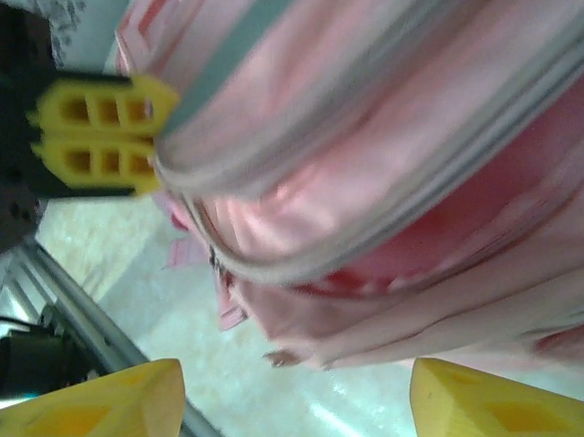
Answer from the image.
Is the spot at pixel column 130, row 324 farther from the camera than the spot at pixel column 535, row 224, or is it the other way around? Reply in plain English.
Given the spot at pixel column 130, row 324 and the spot at pixel column 535, row 224, the farther one from the lens is the spot at pixel column 130, row 324.
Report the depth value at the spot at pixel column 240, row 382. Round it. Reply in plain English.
The z-distance from the camera to the spot at pixel column 240, row 382 is 27 centimetres.
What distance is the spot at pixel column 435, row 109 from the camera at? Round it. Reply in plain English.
The image puts the spot at pixel column 435, row 109 at a depth of 11 centimetres.
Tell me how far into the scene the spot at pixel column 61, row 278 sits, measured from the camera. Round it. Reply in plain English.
The scene depth at the spot at pixel column 61, row 278 is 50 centimetres.
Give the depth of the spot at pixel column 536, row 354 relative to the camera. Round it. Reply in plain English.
In camera coordinates, the spot at pixel column 536, row 354 has a depth of 16 centimetres.
